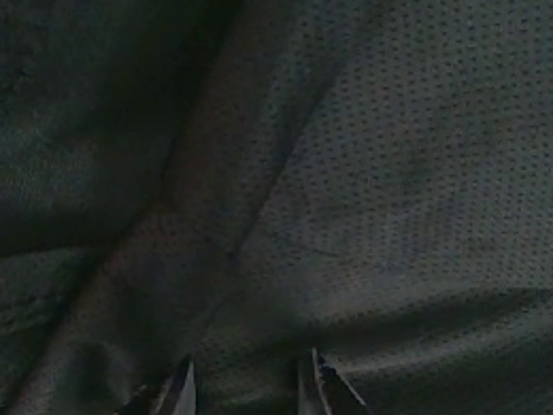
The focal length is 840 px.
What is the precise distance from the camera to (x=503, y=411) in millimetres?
154

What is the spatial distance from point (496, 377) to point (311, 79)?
2.76 inches

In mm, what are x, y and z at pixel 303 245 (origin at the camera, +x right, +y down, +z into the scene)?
(4, 6, 129)

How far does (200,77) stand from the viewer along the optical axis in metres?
0.123

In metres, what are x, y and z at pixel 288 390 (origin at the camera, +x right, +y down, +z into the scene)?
(0.002, 0.034, 0.152)

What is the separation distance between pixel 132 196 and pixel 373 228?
0.123ft

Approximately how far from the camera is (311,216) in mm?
126

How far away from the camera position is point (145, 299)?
135 mm

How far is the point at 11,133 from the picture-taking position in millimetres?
119

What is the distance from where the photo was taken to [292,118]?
0.120 meters

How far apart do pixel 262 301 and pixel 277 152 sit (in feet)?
0.093

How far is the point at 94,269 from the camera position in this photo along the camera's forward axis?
132 mm

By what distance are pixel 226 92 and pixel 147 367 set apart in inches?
2.01

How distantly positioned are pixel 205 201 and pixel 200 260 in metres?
0.012

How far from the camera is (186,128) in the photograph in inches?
4.89

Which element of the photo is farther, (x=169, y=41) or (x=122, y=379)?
(x=122, y=379)

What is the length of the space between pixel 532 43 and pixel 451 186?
23mm

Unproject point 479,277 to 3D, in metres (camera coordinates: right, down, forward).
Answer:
(0.033, 0.012, 0.137)

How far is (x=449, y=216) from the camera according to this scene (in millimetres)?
129

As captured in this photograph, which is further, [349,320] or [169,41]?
[349,320]
